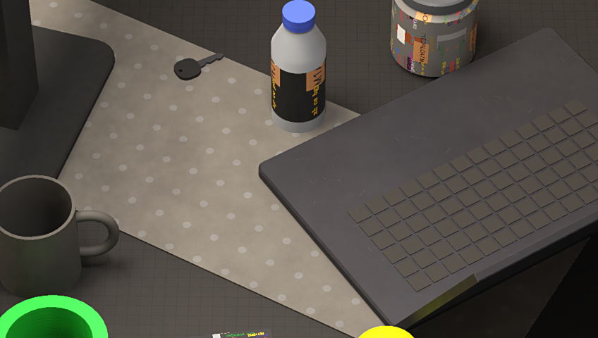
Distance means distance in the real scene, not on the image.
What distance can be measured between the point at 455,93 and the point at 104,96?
338mm

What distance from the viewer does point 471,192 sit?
221.9 cm

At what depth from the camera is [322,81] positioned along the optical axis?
88.63 inches

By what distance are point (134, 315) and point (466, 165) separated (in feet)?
1.132

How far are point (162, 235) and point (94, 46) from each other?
244 millimetres

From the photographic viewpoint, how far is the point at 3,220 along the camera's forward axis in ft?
7.067

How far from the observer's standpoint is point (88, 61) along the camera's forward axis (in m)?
2.333

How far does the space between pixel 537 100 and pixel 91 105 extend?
1.397 feet

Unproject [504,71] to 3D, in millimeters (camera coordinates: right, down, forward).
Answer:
(198, -94, 2324)

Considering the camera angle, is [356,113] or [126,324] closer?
[126,324]

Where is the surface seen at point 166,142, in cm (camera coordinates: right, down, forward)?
(-12.6, -2.5, 227.7)

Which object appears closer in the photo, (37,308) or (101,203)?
(37,308)

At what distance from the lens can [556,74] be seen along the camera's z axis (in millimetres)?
2321

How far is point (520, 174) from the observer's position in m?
2.234

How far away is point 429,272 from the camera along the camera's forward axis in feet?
7.074

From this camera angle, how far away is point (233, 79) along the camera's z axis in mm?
2332
